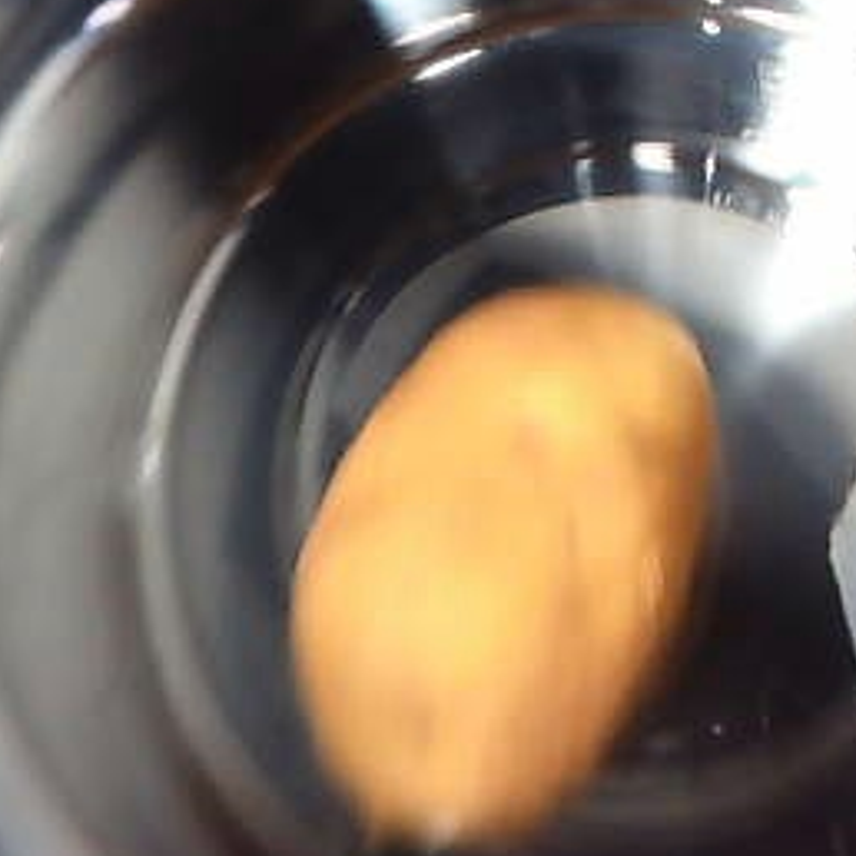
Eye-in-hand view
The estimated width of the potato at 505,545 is 6 centimeters.
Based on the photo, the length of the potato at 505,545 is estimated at 9 centimeters.
